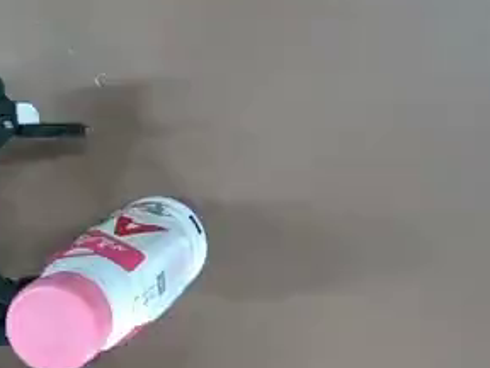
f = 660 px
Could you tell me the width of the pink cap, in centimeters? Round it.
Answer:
4 cm
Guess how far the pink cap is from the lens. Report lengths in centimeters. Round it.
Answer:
26 cm
